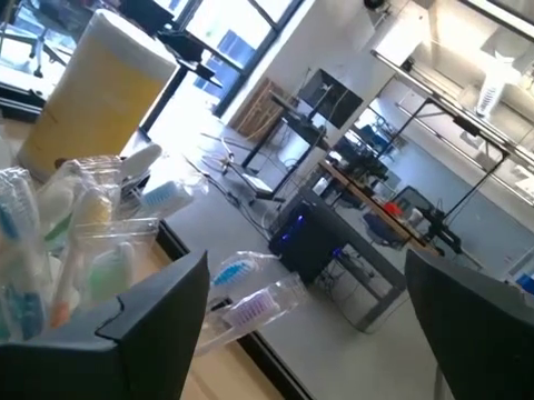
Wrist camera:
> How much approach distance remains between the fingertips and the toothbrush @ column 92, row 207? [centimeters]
7.4 centimeters
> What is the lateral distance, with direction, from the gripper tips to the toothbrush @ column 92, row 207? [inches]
4.2 inches left
